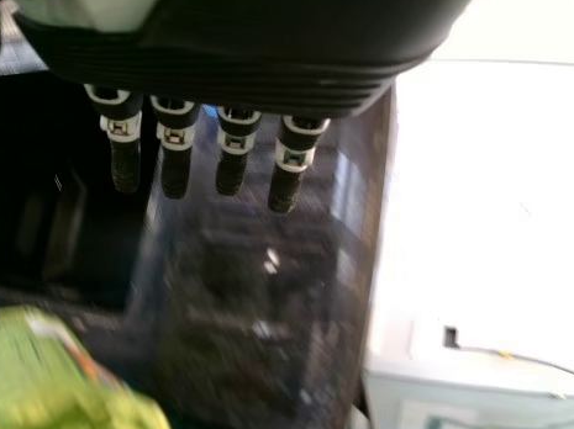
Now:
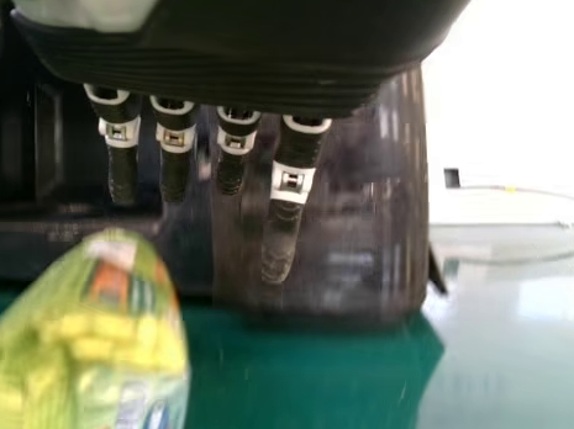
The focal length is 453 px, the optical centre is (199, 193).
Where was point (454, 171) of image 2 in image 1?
[453, 331]
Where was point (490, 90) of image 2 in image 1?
[503, 254]
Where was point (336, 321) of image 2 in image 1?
out of view
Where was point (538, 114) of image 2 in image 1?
[548, 281]
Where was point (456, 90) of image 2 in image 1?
[468, 250]
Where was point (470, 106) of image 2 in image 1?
[481, 268]
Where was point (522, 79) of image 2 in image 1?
[537, 245]
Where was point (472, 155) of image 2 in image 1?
[474, 317]
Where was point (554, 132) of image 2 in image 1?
[562, 301]
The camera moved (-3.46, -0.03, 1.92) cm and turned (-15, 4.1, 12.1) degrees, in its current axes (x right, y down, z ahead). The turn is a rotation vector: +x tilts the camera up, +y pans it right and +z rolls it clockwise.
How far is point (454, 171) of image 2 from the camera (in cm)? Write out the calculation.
Match in image 1: (453, 331)
Lens distortion: too large to triangulate
Depth by eye ≈ 64.0 cm
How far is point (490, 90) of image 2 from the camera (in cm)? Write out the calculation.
Match in image 1: (503, 254)
Lens distortion: too large to triangulate
Depth by eye ≈ 62.0 cm
